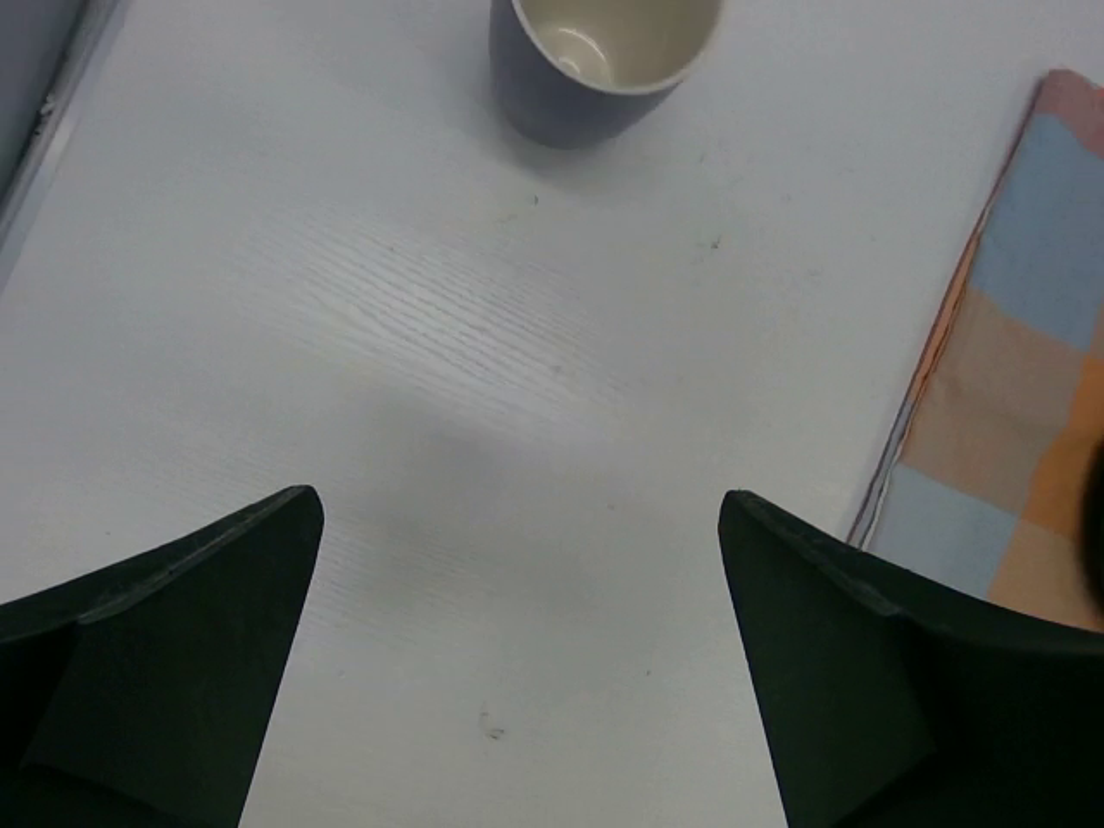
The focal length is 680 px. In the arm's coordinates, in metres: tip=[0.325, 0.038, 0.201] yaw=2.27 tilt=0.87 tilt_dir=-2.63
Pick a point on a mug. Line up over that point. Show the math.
Mug: at (604, 64)
Where the gripper would land: (450, 448)
Offset right in the image: about 0.074 m
Offset up in the image: about 0.190 m
Image right, in the arm's axes = (cos(yaw), sin(yaw)) = (cos(2.27), sin(2.27)) = (-0.644, 0.765)
Image up, in the arm's axes = (-sin(yaw), cos(yaw)) = (-0.765, -0.644)
Move = offset right * image right + offset up * image up = 0.074 * (-0.644, 0.765) + 0.190 * (-0.765, -0.644) = (-0.193, -0.066) m
New position = tip + move = (0.325, 0.038) + (-0.193, -0.066) = (0.132, -0.028) m
Length of the move = sqrt((-0.193)^2 + (-0.066)^2) = 0.204 m
Lined up before moving (within 0.02 m)? 0.204 >= 0.02, so no
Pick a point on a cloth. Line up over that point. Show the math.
Cloth: at (972, 504)
Where the gripper would land: (450, 448)
Offset right in the image: about 0.295 m
Offset up in the image: about -0.036 m
Image right, in the arm's axes = (cos(yaw), sin(yaw)) = (cos(2.27), sin(2.27)) = (-0.644, 0.765)
Image up, in the arm's axes = (-sin(yaw), cos(yaw)) = (-0.765, -0.644)
Move = offset right * image right + offset up * image up = 0.295 * (-0.644, 0.765) + (-0.036) * (-0.765, -0.644) = (-0.162, 0.249) m
New position = tip + move = (0.325, 0.038) + (-0.162, 0.249) = (0.163, 0.287) m
Length of the move = sqrt((-0.162)^2 + 0.249^2) = 0.297 m
Lined up before moving (within 0.02 m)? 0.297 >= 0.02, so no
